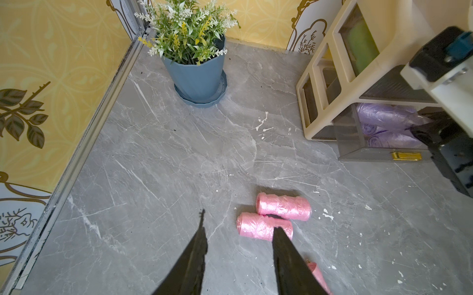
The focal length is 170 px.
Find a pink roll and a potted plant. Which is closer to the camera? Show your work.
Pink roll: pixel (255, 225), depth ~ 29.6 cm
Potted plant: pixel (191, 28), depth ~ 26.5 cm
Depths: 26.5 < 29.6
Answer: potted plant
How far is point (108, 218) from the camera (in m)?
0.304
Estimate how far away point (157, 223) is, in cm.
31.0
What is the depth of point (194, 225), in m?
0.316
